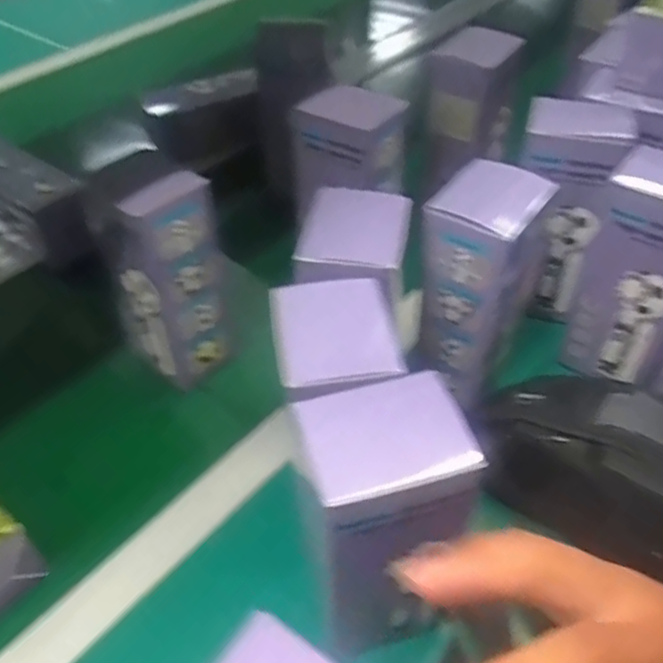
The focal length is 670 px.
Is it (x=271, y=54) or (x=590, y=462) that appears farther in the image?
(x=271, y=54)

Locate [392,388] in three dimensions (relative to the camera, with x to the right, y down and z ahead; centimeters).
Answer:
(3.2, 3.0, 35.2)

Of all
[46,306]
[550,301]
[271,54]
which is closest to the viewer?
[550,301]

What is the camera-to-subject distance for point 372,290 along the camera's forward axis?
1.331 ft

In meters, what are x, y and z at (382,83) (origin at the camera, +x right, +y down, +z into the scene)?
(0.057, -0.274, 0.744)

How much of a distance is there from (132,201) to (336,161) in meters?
0.195

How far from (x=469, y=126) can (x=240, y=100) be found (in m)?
0.257

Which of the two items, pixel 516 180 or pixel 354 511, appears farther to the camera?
pixel 516 180

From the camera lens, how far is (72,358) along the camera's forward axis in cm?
87.0

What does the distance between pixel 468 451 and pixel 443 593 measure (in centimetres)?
8.2

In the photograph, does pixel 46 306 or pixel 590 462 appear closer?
pixel 590 462

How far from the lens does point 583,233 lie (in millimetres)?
583

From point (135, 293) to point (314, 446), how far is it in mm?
286

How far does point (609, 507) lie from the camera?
0.442 meters

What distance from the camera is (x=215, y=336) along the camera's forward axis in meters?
0.615

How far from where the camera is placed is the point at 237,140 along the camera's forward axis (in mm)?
790

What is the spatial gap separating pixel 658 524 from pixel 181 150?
0.657m

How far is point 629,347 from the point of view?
0.562m

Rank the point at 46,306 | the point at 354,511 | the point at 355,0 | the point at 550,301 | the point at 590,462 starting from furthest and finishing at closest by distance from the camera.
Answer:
the point at 355,0 → the point at 46,306 → the point at 550,301 → the point at 590,462 → the point at 354,511

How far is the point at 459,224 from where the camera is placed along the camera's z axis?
45.6 centimetres

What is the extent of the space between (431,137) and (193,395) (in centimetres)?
35.7

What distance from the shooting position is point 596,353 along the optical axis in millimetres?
588

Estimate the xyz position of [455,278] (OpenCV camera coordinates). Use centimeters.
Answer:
(9.0, -3.8, 48.5)
